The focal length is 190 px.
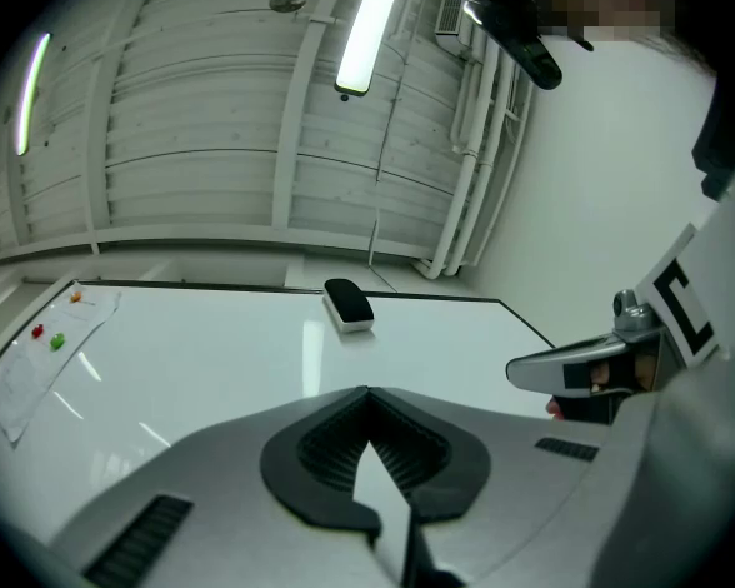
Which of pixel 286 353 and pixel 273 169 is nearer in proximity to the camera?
pixel 286 353

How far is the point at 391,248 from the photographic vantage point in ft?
4.807

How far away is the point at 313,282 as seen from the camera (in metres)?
1.062

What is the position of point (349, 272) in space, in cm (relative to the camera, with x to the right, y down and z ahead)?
(-12.6, -15.3, 130.0)

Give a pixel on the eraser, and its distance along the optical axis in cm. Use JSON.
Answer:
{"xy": [348, 303], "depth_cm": 27.4}

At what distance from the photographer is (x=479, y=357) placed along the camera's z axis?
294mm

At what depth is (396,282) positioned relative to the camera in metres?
1.334

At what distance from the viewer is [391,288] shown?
1.218m

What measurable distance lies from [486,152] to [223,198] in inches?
76.20

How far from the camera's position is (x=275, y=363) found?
0.670 ft

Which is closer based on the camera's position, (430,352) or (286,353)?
(286,353)

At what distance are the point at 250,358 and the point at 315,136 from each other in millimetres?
1476

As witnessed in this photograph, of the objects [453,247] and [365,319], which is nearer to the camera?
[365,319]

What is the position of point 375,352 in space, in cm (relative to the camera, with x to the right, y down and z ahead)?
(1.2, 8.2, 25.9)

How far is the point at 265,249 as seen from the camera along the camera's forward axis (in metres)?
1.284

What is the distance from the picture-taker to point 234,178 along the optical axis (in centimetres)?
104.6

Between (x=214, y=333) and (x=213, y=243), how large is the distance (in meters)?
1.421

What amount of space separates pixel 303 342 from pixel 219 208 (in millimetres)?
1489
